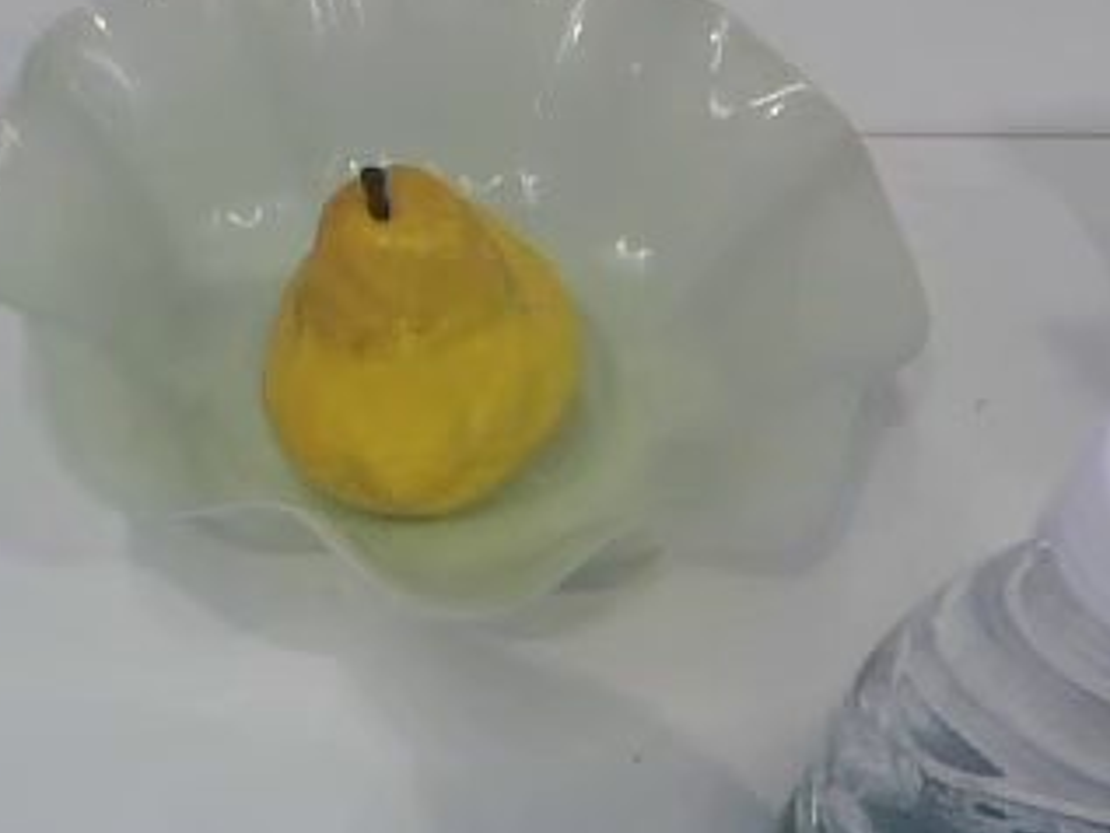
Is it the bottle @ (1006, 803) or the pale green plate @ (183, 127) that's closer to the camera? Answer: The bottle.
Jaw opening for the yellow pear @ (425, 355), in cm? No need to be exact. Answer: Roughly 7 cm.
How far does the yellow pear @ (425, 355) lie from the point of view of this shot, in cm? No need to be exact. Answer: Roughly 36 cm.
